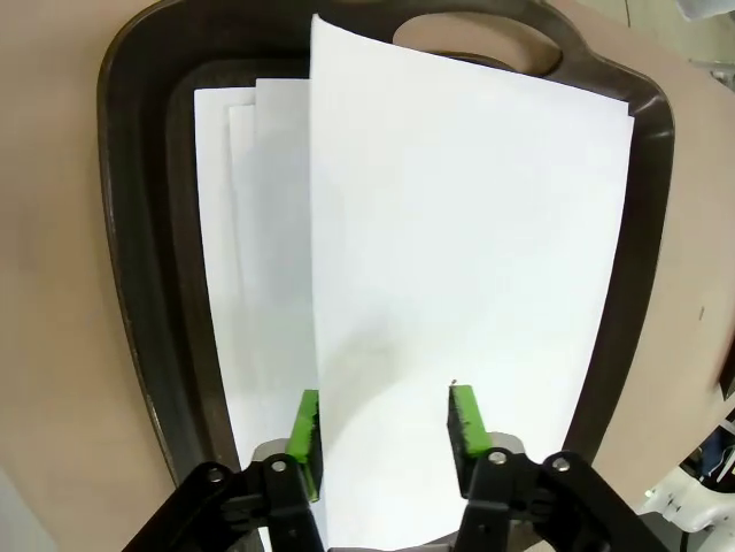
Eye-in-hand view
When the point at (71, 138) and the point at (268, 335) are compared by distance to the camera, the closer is the point at (71, 138).
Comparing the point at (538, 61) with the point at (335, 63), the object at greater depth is the point at (538, 61).
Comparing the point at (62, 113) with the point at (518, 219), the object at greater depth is the point at (518, 219).
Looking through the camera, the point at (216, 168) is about 13.6 cm away.
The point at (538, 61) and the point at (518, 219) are 7.9 cm apart.
